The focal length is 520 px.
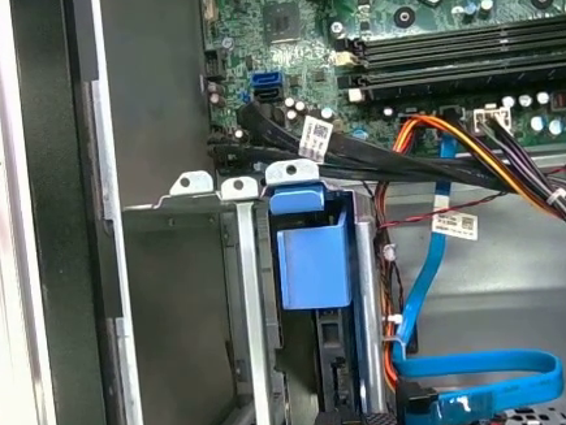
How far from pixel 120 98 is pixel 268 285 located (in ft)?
0.332

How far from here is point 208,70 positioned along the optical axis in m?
0.317

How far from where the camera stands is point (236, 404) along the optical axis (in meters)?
0.313

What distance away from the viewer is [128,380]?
16.9 cm

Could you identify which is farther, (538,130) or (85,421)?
(538,130)

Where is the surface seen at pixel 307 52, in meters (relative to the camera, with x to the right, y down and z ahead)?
(0.015, -0.094, 0.307)

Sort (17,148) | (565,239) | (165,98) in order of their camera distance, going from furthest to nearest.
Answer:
1. (17,148)
2. (565,239)
3. (165,98)

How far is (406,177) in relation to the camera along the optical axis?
242mm

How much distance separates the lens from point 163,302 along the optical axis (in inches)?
9.36

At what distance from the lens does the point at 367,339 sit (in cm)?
17.3

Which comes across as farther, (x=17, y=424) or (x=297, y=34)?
(x=17, y=424)

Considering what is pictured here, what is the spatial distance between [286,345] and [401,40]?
19.5 cm

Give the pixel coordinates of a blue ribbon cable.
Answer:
[479, 363]

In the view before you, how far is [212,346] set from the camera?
0.290m

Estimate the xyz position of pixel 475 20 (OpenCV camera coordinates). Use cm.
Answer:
(10.8, -10.8, 28.5)

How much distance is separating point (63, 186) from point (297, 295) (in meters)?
0.081

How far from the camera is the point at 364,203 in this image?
0.184 meters

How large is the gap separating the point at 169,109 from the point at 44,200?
10.7cm
